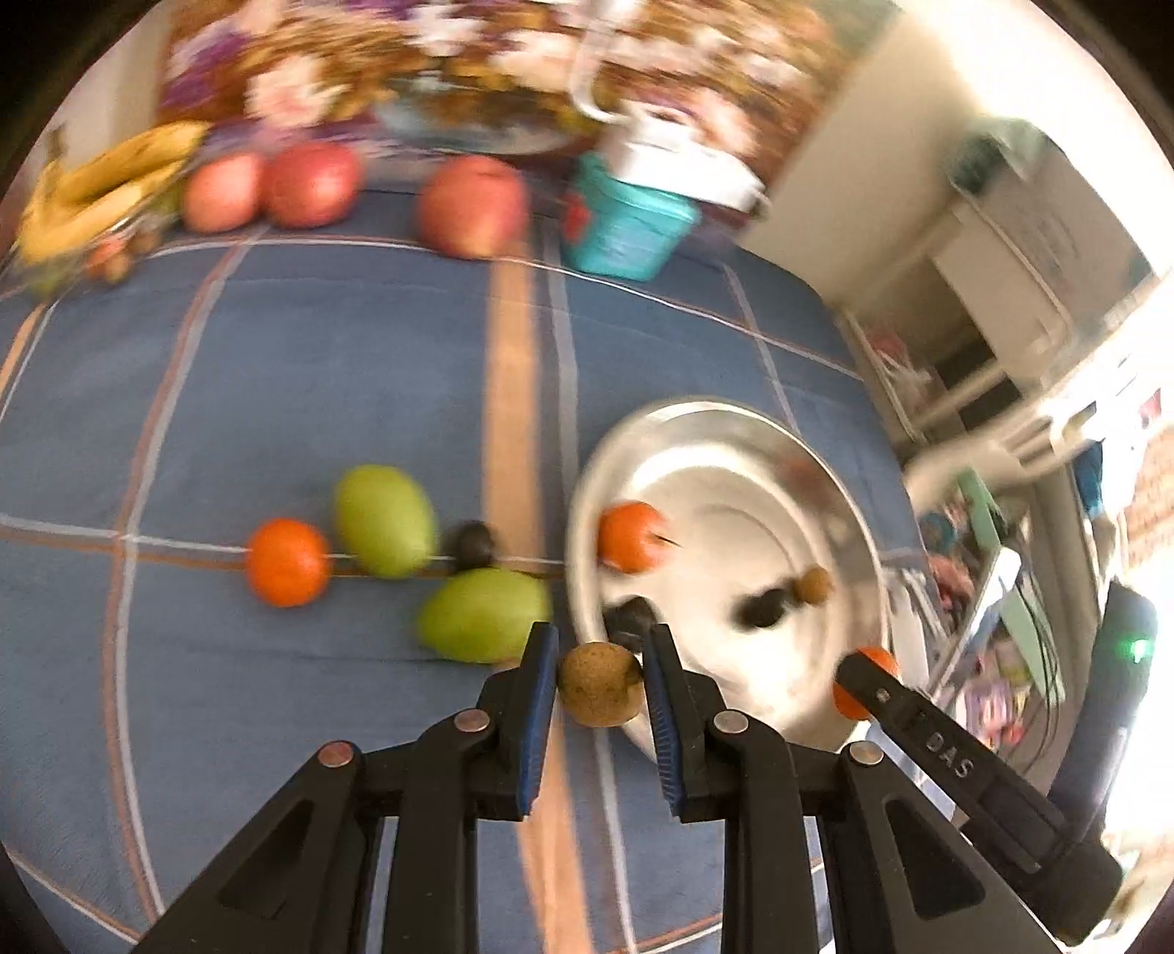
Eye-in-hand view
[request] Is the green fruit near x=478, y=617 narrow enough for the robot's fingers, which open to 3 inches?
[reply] Yes.
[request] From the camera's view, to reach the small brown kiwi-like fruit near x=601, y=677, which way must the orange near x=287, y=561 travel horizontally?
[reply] Right.
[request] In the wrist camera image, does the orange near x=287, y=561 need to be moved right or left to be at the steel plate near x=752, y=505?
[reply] Right.
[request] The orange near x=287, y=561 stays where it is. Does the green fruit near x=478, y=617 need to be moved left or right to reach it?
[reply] Left.
